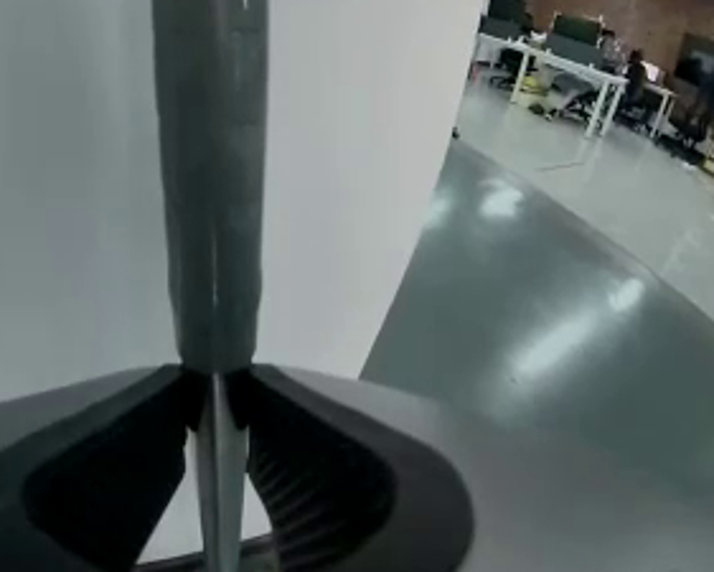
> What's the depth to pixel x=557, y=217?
193.5 centimetres
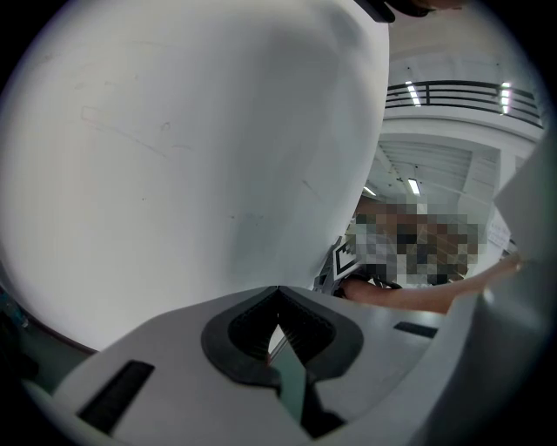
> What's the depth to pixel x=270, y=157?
17.4 centimetres
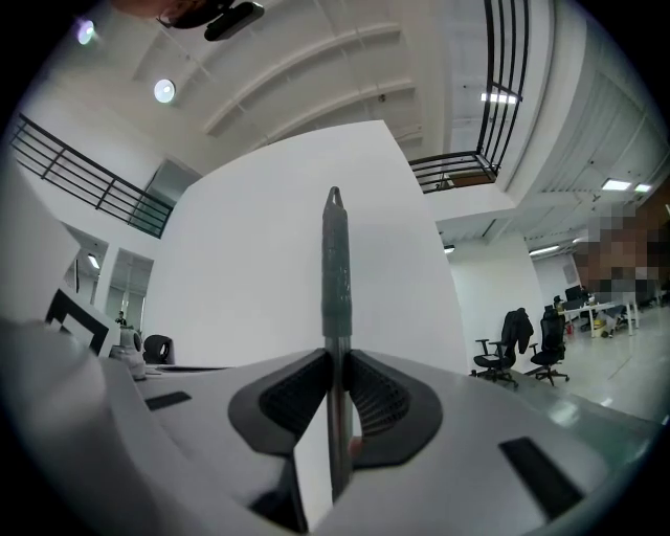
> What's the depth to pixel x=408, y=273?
31.2 centimetres
